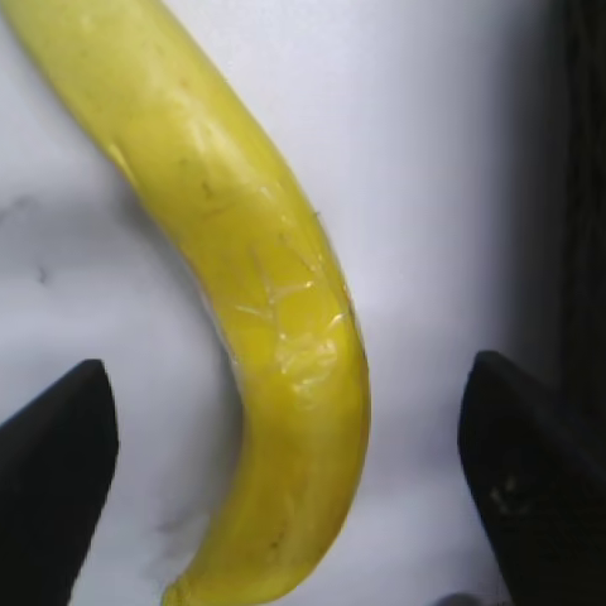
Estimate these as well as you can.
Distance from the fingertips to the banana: 73 millimetres.
